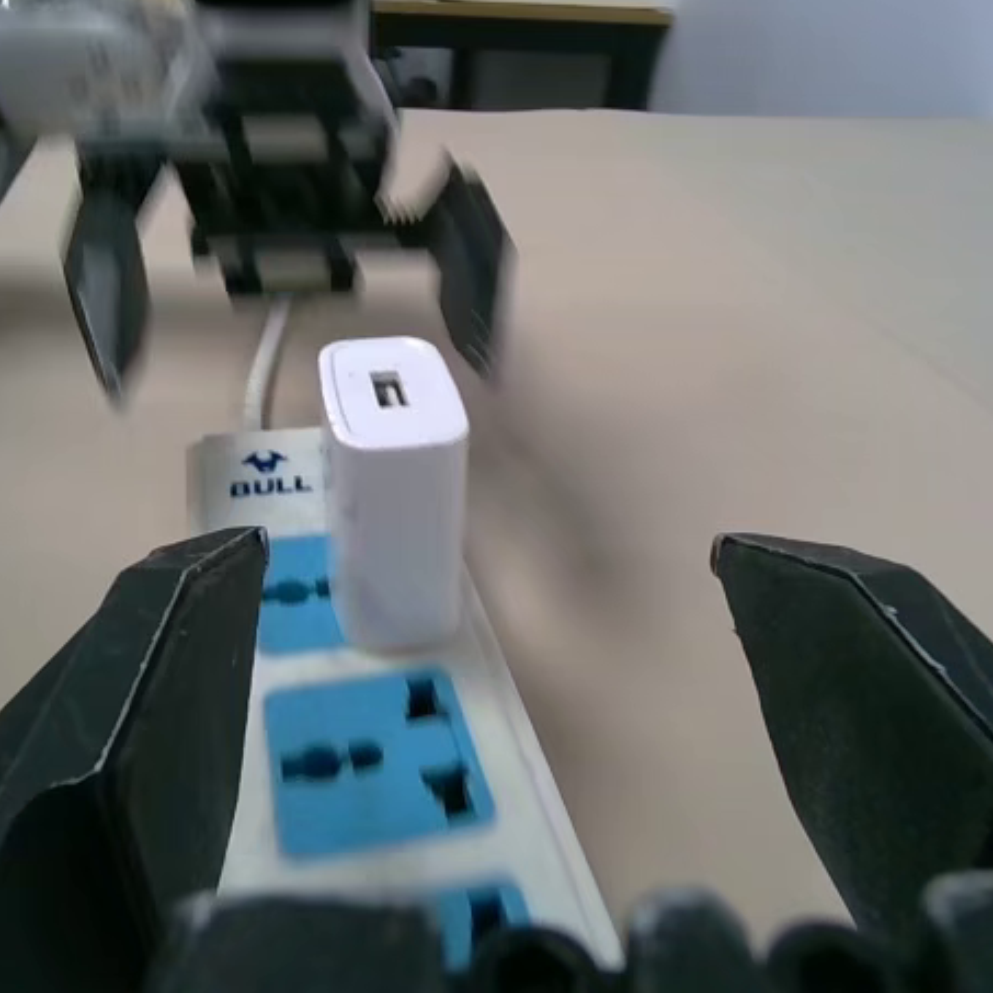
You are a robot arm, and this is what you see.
From the lens, the white charger is about 17.0 centimetres away.
The overall length of the white charger works out to 7.0 centimetres.
The true width of the white charger is 2.6 centimetres.
The distance separating the white charger at (395,413) and the power strip at (395,772) is roughly 6.8 centimetres.
